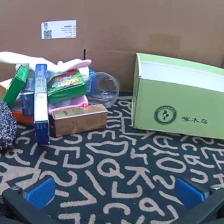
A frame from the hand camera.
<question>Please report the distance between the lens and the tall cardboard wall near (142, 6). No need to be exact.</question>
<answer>It's 14 inches away.</answer>
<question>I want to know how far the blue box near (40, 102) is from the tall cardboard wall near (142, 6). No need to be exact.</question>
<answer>I'd say 11 inches.</answer>
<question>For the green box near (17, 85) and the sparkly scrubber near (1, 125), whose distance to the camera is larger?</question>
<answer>the green box</answer>
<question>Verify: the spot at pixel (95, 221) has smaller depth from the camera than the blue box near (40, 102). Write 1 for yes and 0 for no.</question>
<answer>1</answer>
